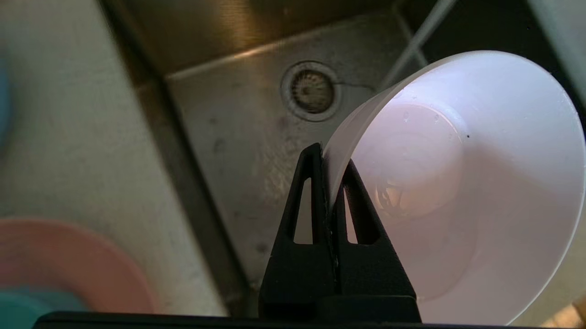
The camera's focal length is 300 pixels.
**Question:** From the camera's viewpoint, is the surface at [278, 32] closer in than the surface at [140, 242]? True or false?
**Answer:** false

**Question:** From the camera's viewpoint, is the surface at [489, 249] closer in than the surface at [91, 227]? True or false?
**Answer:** true

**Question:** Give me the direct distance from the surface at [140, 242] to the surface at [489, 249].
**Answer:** 26.4 cm

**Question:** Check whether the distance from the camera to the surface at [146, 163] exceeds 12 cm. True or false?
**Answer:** true

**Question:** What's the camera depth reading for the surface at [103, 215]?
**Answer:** 25.3 cm

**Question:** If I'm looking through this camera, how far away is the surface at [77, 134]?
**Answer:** 26.0 cm

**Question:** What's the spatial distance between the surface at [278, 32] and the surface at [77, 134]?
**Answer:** 36.8 cm

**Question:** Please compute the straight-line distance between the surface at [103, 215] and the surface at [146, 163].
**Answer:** 5.6 cm

